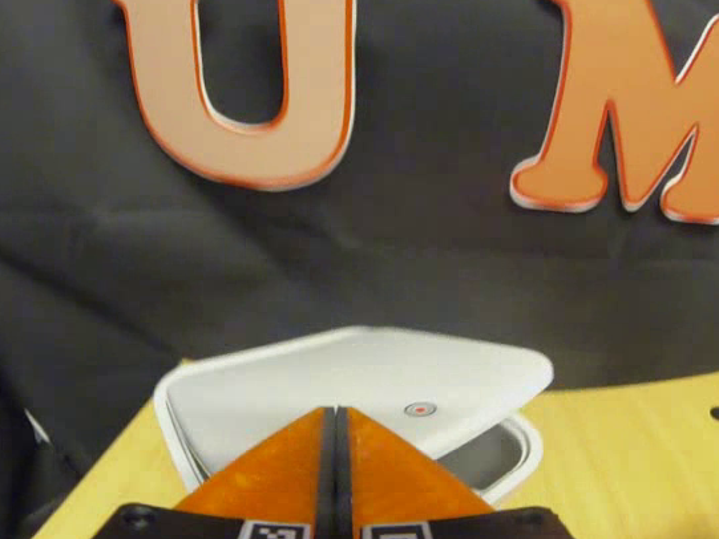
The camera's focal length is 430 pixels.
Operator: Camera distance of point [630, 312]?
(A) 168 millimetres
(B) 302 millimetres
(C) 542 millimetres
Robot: C
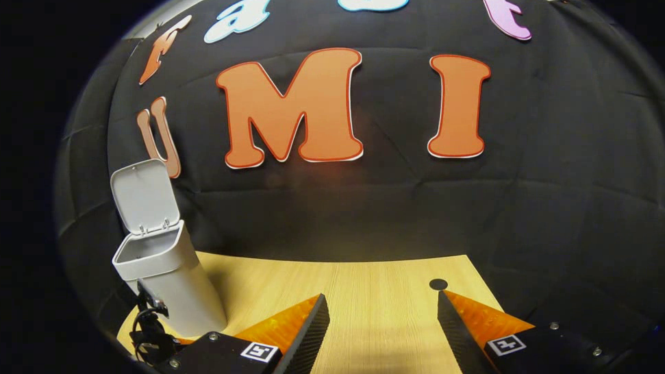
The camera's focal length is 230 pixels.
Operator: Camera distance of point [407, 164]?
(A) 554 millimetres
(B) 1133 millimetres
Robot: A
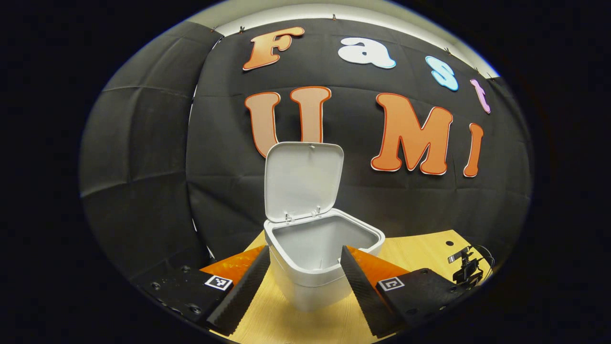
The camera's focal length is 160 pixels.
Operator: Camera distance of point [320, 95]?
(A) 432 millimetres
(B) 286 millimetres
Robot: A
